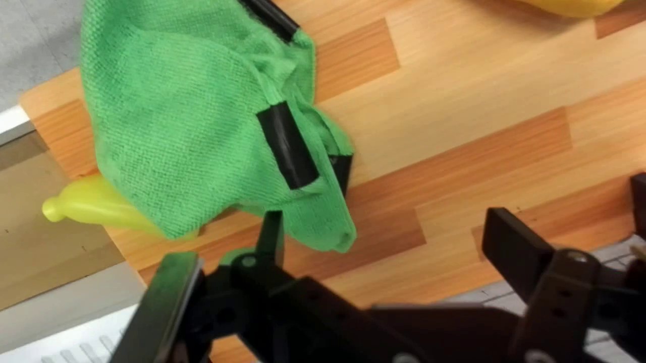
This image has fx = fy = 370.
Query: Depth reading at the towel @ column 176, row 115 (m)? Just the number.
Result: 0.197
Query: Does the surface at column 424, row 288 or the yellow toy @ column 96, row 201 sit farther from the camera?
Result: surface at column 424, row 288
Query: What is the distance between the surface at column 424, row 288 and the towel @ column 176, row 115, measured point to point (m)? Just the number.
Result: 0.203
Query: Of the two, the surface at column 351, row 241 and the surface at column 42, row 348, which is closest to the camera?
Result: surface at column 351, row 241
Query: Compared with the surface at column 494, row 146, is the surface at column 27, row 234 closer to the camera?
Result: no
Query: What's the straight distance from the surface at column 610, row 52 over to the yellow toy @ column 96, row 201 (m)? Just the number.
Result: 0.316
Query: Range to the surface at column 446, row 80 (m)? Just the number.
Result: 0.220
